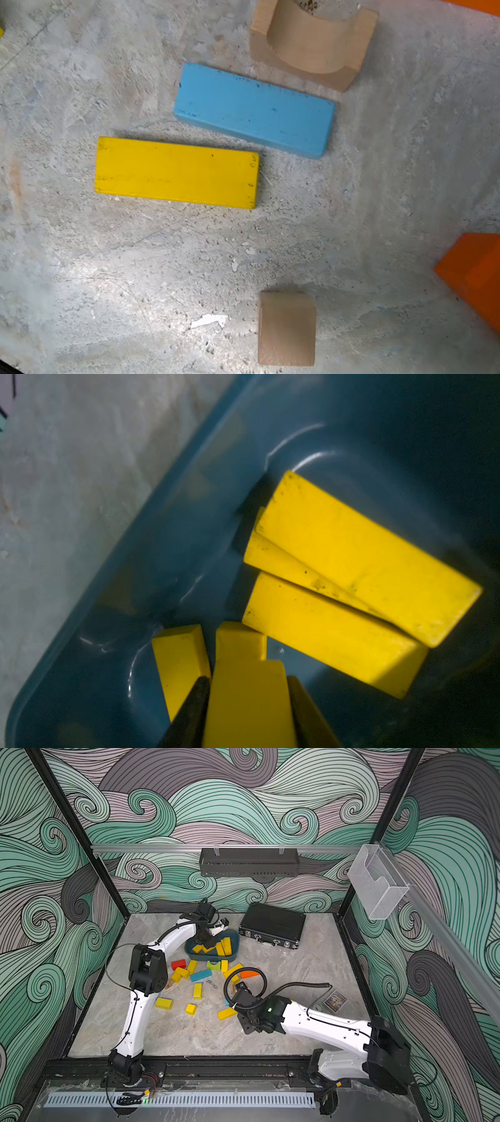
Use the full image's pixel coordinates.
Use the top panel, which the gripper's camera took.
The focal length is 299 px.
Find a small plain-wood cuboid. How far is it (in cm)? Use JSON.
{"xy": [286, 329], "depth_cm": 15.5}
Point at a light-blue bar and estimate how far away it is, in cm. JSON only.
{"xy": [254, 109], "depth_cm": 16.6}
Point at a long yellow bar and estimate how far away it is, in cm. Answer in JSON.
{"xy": [176, 172], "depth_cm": 16.9}
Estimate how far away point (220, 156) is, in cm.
16.8
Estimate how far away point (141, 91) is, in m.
0.180
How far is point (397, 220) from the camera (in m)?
0.182
